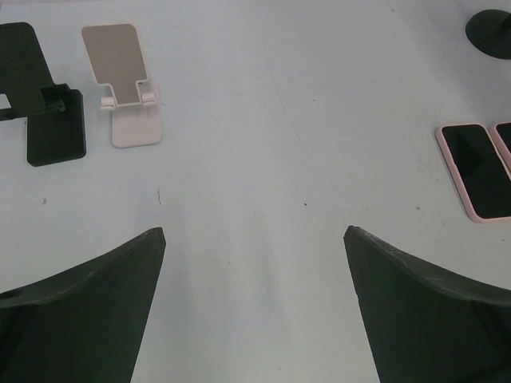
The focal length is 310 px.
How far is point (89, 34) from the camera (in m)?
0.348
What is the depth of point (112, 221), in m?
0.388
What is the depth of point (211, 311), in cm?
35.0
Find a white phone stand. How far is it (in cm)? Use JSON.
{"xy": [112, 45], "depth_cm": 36.1}
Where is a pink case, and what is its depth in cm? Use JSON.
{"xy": [449, 161], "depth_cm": 43.9}
